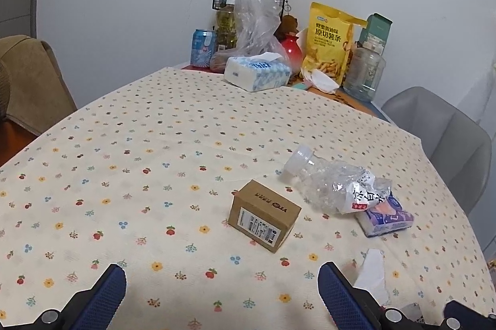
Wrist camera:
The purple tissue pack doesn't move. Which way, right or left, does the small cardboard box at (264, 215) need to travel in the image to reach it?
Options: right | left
right
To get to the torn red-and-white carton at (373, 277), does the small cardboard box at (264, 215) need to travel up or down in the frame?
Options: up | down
down
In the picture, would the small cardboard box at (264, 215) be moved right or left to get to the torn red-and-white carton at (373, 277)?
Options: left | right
right
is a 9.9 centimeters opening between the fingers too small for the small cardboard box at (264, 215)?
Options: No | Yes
No
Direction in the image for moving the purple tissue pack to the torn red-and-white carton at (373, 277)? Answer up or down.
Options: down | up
down
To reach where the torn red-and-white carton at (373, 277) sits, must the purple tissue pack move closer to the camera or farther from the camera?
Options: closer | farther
closer
